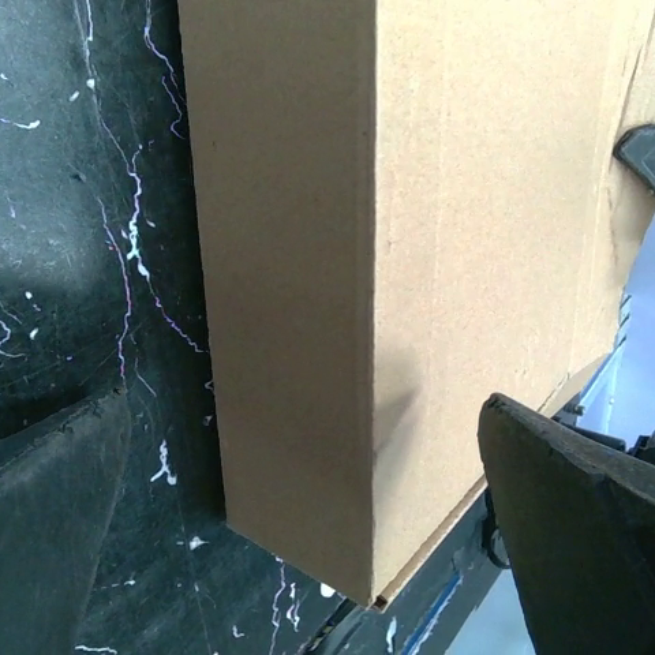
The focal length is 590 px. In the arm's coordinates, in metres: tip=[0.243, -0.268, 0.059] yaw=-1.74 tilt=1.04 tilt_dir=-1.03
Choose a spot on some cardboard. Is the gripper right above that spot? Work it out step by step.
Cardboard: pixel (425, 212)
Going straight down, the gripper lands at: (240, 384)
Offset right in the image: about 0.025 m
Offset up in the image: about 0.047 m
Image right, in the arm's axes = (cos(yaw), sin(yaw)) = (cos(-1.74), sin(-1.74)) = (-0.168, -0.986)
Image up, in the arm's axes = (-sin(yaw), cos(yaw)) = (0.986, -0.168)
Move = offset right * image right + offset up * image up = 0.025 * (-0.168, -0.986) + 0.047 * (0.986, -0.168) = (0.042, -0.033) m
Target = tip + move = (0.243, -0.268) + (0.042, -0.033) = (0.285, -0.301) m
Distance to move = sqrt(0.042^2 + (-0.033)^2) = 0.053 m
Lined up (within 0.02 m)? 0.053 >= 0.02, so no
